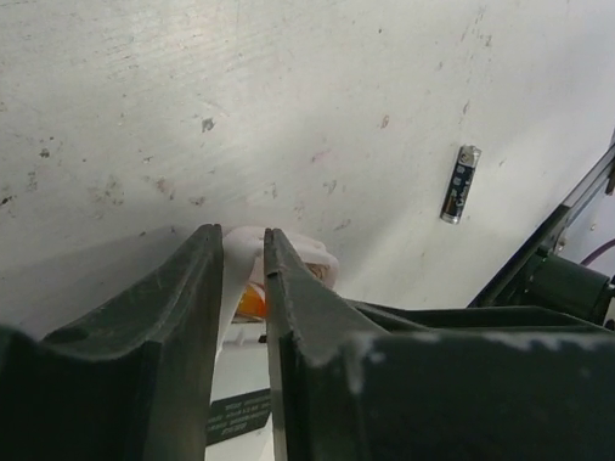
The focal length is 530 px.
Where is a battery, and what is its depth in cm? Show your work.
Location: (469, 152)
Endpoints: (449, 221), (471, 145)
Size in the image = sqrt((471 - 449)**2 + (221 - 145)**2) = 79 px
Physical size ~ 4.3 cm
Depth = focal length * physical size / size in the image = 530 * 4.3 / 79 = 28.8 cm
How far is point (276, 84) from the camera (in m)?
0.16
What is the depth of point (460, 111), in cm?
26.2
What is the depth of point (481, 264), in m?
0.38
